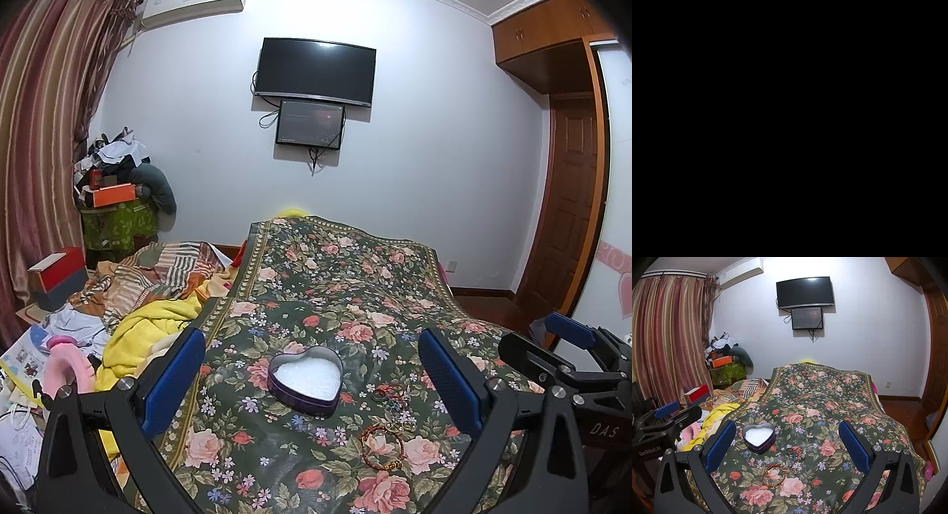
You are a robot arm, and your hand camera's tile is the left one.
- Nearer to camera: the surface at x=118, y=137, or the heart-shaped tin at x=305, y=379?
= heart-shaped tin at x=305, y=379
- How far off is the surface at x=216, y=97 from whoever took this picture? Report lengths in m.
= 1.369
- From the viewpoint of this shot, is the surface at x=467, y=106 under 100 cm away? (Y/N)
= N.
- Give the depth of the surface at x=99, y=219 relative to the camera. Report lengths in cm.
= 114.3
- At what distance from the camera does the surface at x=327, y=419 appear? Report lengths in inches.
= 10.7
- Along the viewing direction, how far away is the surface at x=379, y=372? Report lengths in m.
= 0.352
